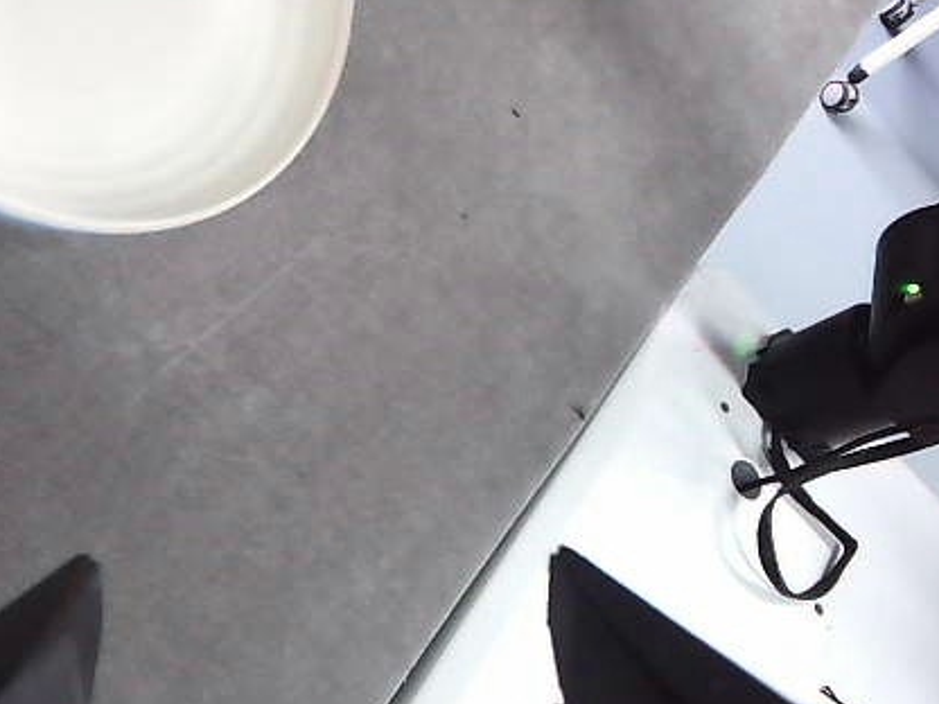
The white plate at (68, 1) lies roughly 28.1 cm from the fingertips.
